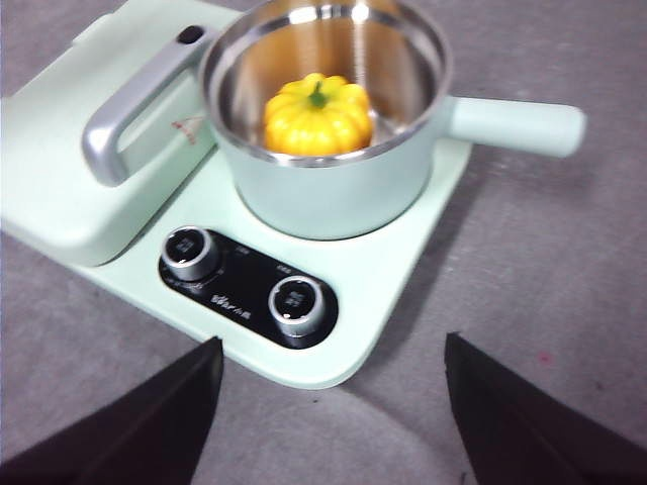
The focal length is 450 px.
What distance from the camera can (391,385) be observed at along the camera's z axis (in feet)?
1.048

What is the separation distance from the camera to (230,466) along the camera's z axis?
0.301 meters

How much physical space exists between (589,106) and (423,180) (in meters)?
0.232

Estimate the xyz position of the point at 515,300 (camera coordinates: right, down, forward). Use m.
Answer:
(0.138, 0.045, 0.344)

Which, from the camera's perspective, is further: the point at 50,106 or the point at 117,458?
the point at 50,106

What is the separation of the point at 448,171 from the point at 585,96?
209 millimetres

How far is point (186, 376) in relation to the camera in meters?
0.098

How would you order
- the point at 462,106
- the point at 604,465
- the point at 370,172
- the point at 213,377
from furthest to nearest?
the point at 462,106, the point at 370,172, the point at 213,377, the point at 604,465

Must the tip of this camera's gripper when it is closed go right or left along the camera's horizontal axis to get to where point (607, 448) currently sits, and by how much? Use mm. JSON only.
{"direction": "right", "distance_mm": 42}

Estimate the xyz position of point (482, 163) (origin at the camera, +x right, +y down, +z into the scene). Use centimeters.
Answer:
(13.7, -7.1, 41.5)

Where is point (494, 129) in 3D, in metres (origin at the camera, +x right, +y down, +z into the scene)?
(0.101, -0.069, 0.284)

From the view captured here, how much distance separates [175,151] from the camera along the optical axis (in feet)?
1.103

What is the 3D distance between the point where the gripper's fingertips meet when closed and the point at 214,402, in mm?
33

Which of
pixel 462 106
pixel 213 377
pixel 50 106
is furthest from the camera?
pixel 50 106

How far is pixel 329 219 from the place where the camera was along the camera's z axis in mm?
298

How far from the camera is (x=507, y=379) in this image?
9.4cm

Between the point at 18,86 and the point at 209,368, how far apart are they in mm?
578

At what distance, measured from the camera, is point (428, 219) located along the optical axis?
1.060 feet

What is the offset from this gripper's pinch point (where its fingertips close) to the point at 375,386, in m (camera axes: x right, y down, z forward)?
(0.030, 0.072, 0.197)

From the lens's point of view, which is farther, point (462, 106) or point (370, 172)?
point (462, 106)

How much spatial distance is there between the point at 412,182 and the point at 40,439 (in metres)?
0.315

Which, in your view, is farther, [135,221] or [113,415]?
[135,221]

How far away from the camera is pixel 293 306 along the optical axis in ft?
0.907

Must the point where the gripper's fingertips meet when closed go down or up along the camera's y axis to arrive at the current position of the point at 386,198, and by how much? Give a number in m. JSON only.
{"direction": "up", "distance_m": 0.057}

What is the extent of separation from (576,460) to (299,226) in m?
0.253

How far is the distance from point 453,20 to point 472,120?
0.988 feet

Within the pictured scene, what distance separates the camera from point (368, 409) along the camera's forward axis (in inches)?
12.30
